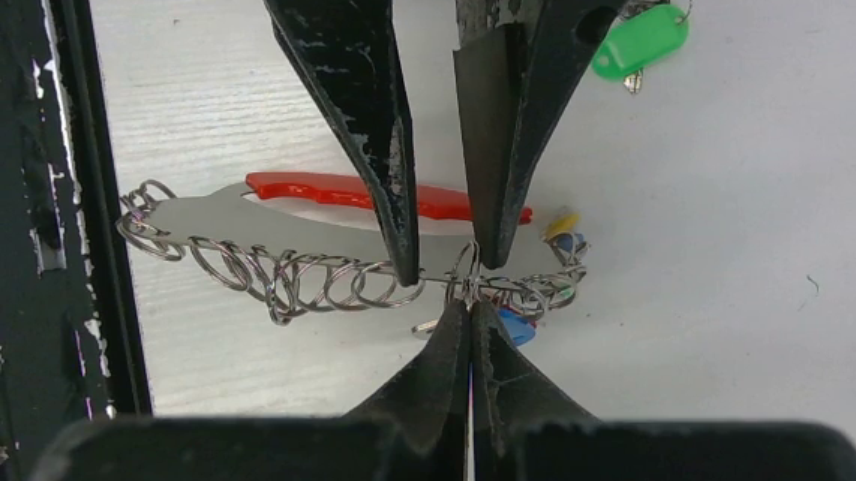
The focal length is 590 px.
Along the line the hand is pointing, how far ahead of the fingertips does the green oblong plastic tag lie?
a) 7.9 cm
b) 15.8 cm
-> b) 15.8 cm
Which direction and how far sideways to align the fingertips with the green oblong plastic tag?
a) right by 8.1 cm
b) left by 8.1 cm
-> a) right by 8.1 cm
